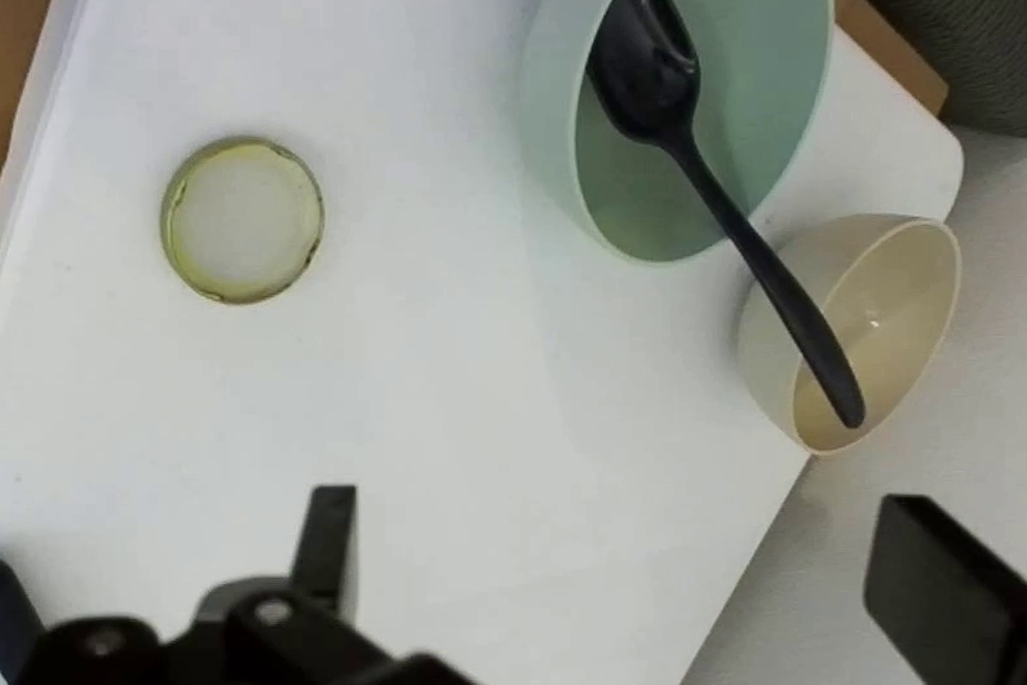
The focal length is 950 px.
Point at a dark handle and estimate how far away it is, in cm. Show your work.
Pixel: (793, 305)
Opposite edges: (682, 135), (864, 418)
Apparent span = sqrt((864 - 682)**2 + (418 - 135)**2) = 336 px
Real span ~ 15.8 cm
Distance = focal length * real span / apparent span = 950 * 15.8 / 336 = 44.7 cm
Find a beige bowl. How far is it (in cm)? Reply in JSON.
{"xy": [892, 299], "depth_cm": 59.1}
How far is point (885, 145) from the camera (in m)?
0.591
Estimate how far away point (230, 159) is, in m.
0.370
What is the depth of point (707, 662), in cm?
99.2
